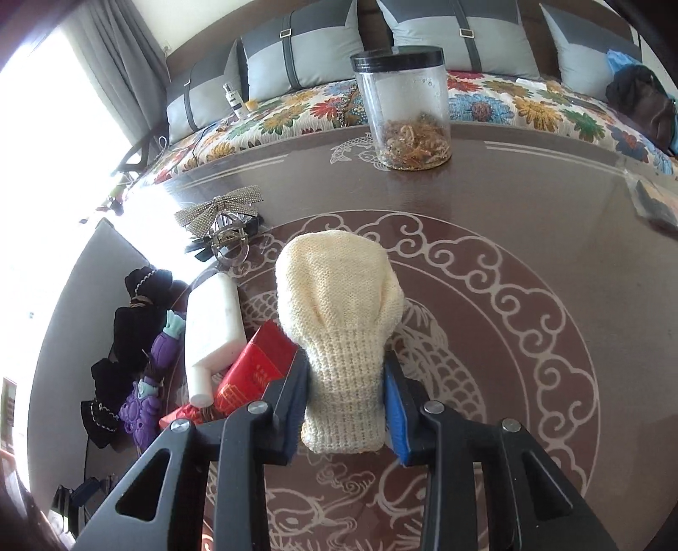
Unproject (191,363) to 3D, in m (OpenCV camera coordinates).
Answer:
(-0.096, 0.046, 0.140)

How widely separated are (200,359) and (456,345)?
15.2 centimetres

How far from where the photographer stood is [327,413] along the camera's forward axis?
0.335ft

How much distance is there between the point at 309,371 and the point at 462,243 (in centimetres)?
13.5

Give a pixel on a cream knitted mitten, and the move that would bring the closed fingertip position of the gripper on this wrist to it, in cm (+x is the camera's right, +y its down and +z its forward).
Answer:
(339,305), offset (-0.3, -3.0, -2.0)

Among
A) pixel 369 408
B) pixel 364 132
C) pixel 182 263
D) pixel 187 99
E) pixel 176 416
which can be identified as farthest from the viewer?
pixel 187 99

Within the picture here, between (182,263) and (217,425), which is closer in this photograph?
(217,425)

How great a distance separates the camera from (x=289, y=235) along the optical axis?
222 mm

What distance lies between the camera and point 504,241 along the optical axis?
6.32 inches

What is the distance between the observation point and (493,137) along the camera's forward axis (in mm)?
231

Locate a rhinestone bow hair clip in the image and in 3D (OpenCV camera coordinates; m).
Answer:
[223,221], at (-0.103, -0.060, 0.203)

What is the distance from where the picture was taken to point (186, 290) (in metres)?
0.227

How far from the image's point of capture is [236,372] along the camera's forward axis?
134mm

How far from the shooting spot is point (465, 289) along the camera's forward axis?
0.152 metres

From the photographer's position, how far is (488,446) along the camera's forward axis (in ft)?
0.202

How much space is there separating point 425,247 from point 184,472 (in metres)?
0.182

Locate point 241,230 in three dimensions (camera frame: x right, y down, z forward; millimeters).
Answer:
(-87, -52, 208)

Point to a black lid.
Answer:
(399, 61)

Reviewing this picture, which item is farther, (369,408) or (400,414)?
(369,408)

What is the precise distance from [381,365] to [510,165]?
0.780 feet
